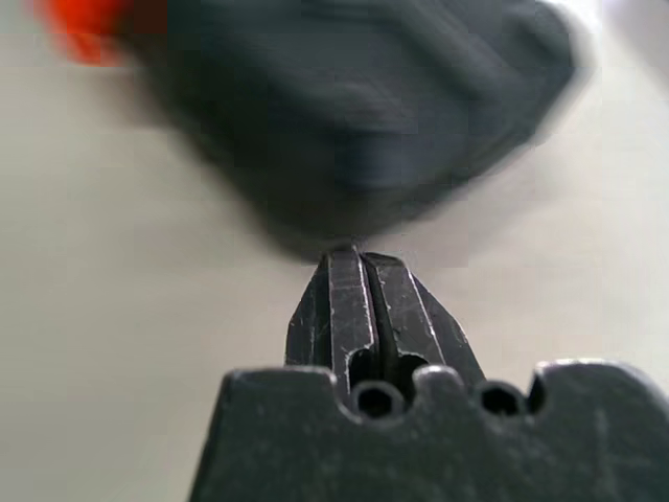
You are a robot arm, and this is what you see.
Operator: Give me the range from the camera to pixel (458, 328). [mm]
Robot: 70
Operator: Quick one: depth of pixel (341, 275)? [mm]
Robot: 82
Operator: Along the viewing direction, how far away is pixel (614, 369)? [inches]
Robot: 2.4
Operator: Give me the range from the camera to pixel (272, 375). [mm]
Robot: 60
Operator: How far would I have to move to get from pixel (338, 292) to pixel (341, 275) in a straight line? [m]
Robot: 0.007
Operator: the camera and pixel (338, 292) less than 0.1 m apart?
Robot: yes
